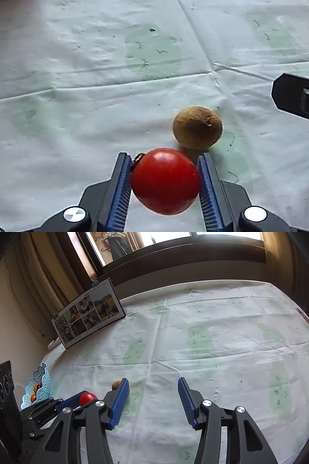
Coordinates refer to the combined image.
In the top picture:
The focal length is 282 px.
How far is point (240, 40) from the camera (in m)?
0.24
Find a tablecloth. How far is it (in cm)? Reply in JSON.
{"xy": [97, 48], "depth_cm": 21.7}
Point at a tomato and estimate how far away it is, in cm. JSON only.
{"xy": [166, 181], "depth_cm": 10.5}
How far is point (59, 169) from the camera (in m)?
0.15
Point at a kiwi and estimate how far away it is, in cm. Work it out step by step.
Position in the image: (196, 127)
Edges: (180, 111), (213, 144)
Size in pixels = sqrt((213 - 180)^2 + (144 - 111)^2) = 47 px
Physical size: about 2.6 cm
Distance from the camera = focal length * physical size / size in pixels = 282 * 2.6 / 47 = 15.6 cm
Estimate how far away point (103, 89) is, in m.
0.19
